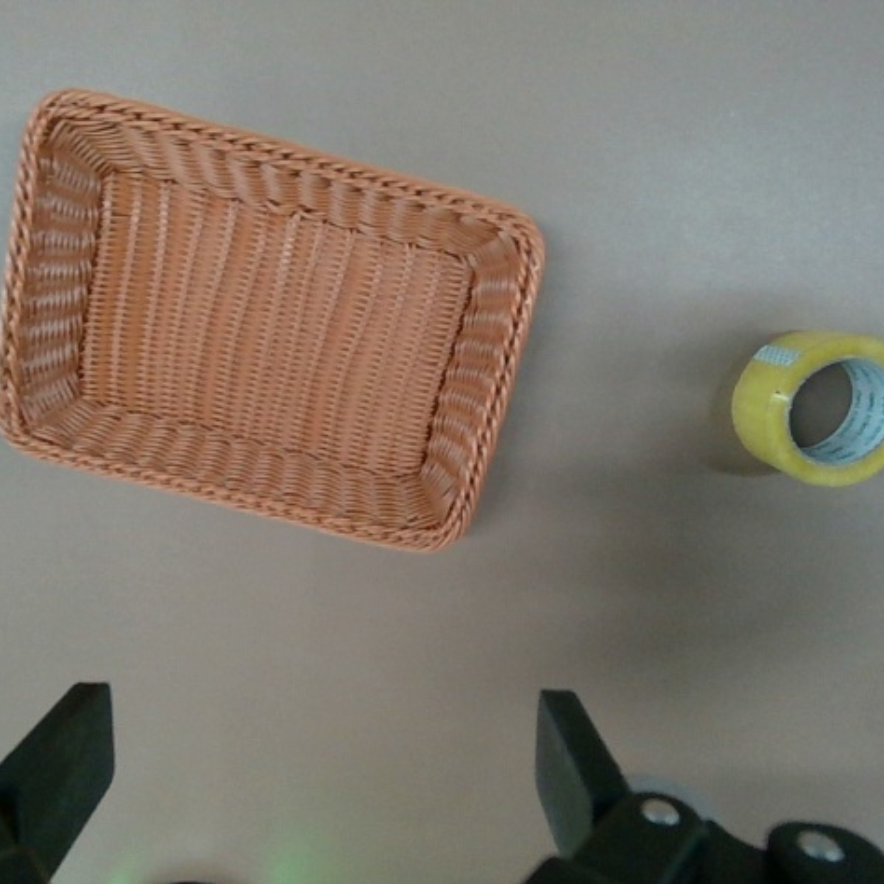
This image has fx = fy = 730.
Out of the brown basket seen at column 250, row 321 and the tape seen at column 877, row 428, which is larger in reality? The brown basket.
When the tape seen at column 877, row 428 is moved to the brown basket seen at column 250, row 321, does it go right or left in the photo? Left.
